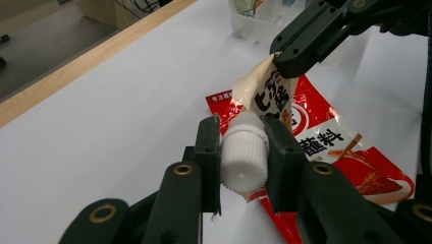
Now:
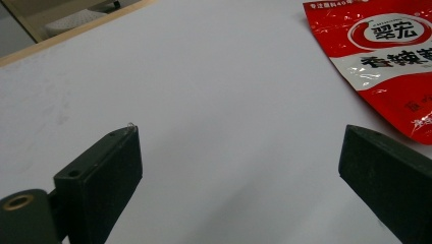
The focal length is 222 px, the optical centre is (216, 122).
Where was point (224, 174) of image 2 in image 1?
out of view
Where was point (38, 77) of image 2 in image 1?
out of view
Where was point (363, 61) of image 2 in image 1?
hidden
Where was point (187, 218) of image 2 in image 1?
out of view
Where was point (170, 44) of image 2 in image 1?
[80, 159]
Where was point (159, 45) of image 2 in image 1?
[67, 162]
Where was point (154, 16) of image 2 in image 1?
[55, 117]
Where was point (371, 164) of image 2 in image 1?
on the gripper
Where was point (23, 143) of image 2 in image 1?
out of view
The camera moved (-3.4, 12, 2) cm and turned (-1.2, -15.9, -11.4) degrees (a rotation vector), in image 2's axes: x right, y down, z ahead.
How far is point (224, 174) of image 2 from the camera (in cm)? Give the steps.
Match in image 1: out of view, so can't triangulate
Depth ≈ 17.0 cm
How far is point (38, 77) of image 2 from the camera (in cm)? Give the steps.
Match in image 1: out of view, so can't triangulate
Depth ≈ 28.8 cm
